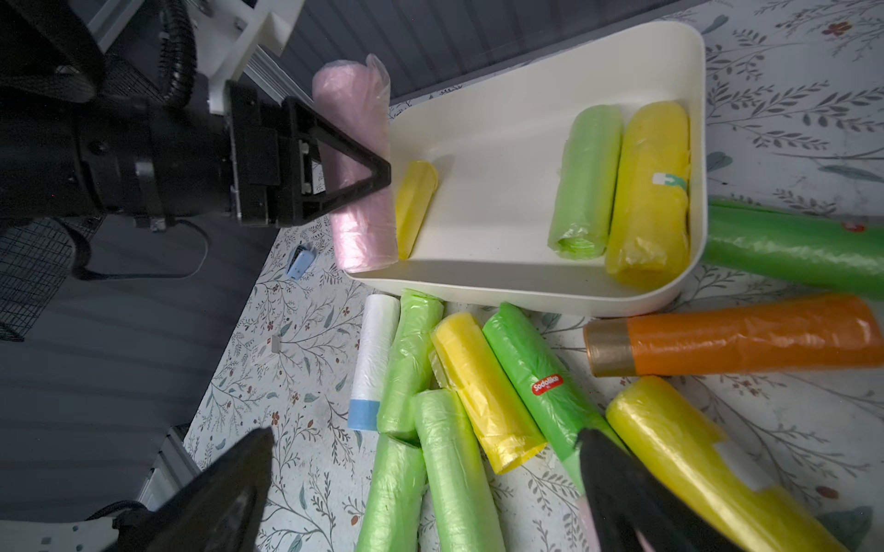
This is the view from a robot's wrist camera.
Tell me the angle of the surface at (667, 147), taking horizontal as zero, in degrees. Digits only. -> 14
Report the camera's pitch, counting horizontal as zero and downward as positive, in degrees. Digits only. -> 51
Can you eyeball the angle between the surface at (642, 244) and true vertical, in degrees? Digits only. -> 82
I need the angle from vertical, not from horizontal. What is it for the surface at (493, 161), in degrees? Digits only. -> 90
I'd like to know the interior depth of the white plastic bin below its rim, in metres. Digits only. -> 0.075
